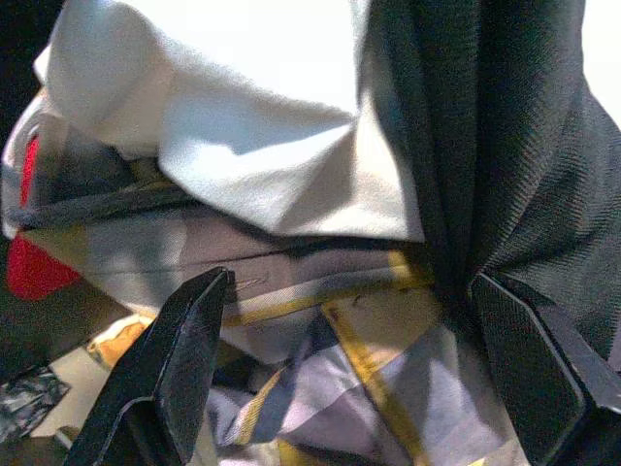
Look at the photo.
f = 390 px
How much distance separates the camera from the plaid cloth at pixel (388, 379)? Answer: About 0.118 m.
Need the closer of the point at (128, 152) and the point at (400, 227) to the camera. Answer: The point at (400, 227).
In this picture, how far from the camera is the point at (228, 415)? Answer: About 0.126 m.
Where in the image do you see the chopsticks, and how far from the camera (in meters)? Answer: I can't find the chopsticks in this picture.
